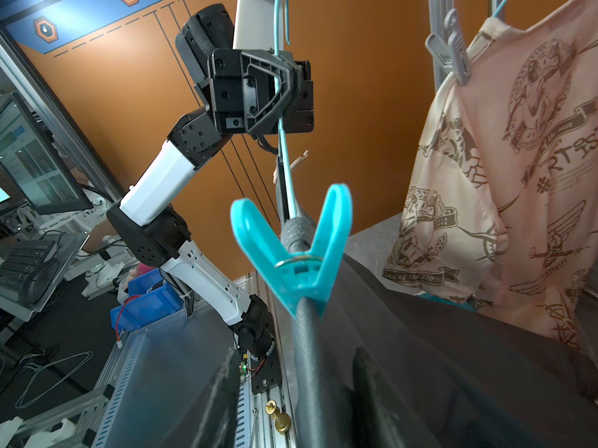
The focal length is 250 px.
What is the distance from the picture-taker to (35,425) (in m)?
0.711

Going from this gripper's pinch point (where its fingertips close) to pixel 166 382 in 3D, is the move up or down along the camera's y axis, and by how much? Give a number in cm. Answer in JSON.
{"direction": "down", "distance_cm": 35.3}

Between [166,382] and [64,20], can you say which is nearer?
[64,20]

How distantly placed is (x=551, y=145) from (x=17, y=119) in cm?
93.4

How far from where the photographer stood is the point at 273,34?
228 millimetres

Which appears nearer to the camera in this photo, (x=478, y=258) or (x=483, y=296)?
(x=478, y=258)

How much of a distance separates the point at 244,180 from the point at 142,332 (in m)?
0.622

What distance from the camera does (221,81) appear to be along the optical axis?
0.230 metres

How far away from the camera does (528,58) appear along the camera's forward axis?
27.8 centimetres

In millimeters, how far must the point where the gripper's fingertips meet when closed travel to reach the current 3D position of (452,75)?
291

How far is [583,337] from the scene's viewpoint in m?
0.450

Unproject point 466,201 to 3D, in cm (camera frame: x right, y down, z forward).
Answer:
(19.8, -2.5, 30.0)

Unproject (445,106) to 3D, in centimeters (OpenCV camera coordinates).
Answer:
(15.3, -11.5, 26.2)

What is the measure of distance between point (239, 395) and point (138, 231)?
0.444 m

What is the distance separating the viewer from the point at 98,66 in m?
0.591

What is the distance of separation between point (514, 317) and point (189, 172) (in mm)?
579

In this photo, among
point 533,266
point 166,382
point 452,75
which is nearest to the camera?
point 452,75

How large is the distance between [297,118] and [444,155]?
0.174 metres

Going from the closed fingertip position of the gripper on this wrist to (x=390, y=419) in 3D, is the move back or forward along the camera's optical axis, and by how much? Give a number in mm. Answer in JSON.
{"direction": "back", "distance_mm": 38}

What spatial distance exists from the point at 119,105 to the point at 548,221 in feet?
3.049

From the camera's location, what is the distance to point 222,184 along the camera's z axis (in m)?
0.773

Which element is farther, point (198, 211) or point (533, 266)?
point (198, 211)

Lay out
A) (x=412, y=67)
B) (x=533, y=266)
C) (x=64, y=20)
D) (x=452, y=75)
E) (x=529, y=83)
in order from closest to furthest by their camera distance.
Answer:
(x=452, y=75) → (x=529, y=83) → (x=533, y=266) → (x=64, y=20) → (x=412, y=67)

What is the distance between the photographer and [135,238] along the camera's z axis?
0.440m

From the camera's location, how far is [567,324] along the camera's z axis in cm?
41.9

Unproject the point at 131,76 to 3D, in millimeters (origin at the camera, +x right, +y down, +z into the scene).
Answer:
(-416, -342, 613)

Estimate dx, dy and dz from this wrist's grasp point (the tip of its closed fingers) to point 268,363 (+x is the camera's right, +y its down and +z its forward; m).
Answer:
(-0.074, 0.267, 0.520)
